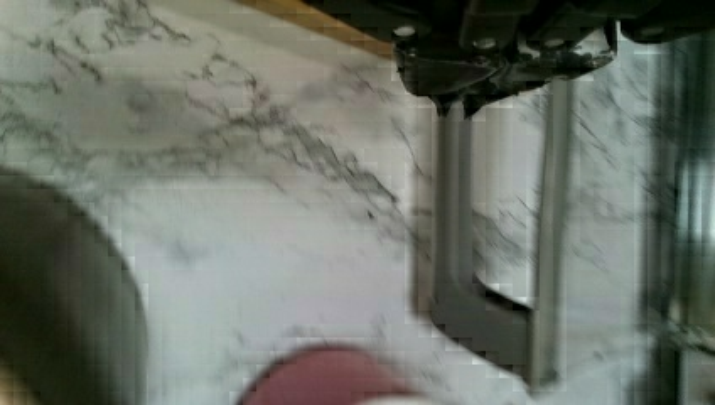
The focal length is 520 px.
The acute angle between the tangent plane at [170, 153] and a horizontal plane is 0 degrees.
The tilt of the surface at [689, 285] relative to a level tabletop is 88 degrees.
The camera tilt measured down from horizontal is 68 degrees.
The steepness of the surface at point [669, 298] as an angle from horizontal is 72 degrees.
